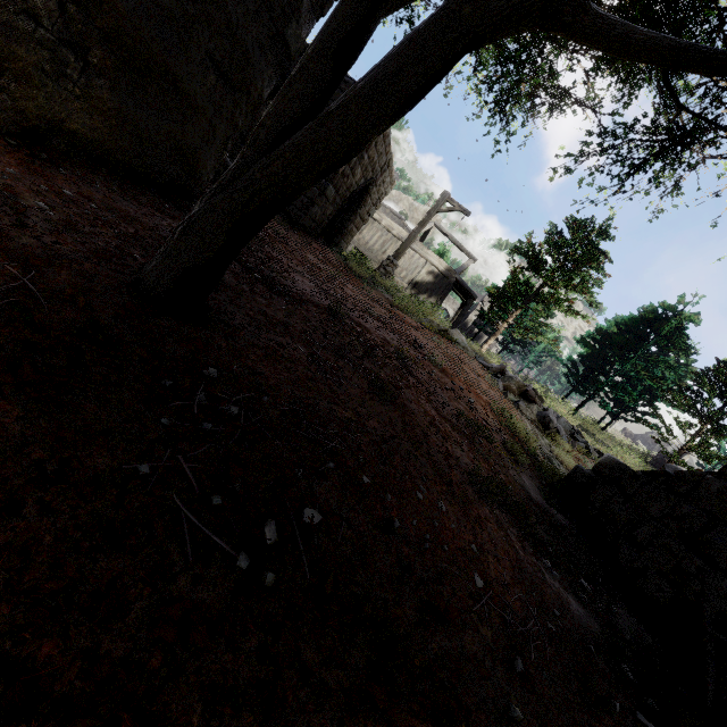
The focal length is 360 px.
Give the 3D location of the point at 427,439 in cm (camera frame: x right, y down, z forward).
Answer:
(76, 89, 430)

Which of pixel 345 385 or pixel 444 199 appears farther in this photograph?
pixel 444 199

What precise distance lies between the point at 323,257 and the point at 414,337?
434 cm

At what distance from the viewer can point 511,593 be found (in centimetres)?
305

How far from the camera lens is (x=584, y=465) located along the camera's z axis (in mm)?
10812

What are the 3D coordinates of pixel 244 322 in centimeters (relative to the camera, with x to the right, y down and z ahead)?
(-129, -45, 396)

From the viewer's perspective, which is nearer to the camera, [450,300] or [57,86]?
[57,86]

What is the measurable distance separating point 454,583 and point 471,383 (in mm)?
6146

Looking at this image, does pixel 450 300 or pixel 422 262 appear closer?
pixel 422 262

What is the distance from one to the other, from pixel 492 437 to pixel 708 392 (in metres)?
17.2

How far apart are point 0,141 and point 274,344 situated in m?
3.88

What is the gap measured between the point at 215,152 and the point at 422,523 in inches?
296

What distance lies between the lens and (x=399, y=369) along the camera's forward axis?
5707mm

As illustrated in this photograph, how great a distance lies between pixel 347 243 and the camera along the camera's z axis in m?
17.5

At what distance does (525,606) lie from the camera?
3.05m

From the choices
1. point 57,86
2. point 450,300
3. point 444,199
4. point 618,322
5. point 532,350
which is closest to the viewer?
point 57,86

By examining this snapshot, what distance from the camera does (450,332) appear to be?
41.2 ft

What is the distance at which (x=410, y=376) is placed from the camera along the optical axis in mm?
5840

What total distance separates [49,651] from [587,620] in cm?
417

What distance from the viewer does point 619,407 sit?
3769 centimetres

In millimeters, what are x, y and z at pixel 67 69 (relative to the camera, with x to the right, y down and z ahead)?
(-3520, -3493, 4324)

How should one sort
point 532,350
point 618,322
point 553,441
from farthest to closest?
point 532,350 → point 618,322 → point 553,441

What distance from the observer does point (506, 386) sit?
1152 centimetres
